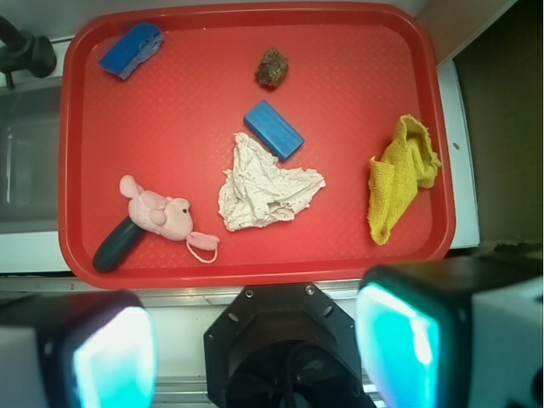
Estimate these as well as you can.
Prompt: Which is at a greater distance from the camera, the yellow cloth at [401, 174] or the tray at [357, 76]?
Response: The tray

Prompt: How far would I have to move to get from the yellow cloth at [401, 174] to point [194, 139] in a straight line?
Response: 8.4 inches

Prompt: Camera distance of point [194, 139]?
Response: 11.7 inches

Prompt: I want to know how far point [522, 155] is from the camera.
Response: 9.8 inches

Prompt: depth from camera for point [421, 59]
Response: 11.8 inches

Prompt: From where this photo was taken, how far away is point [270, 113]?
Response: 11.3 inches

Prompt: How far away does point [215, 190] sit from the point where this was shot?
Response: 11.5 inches

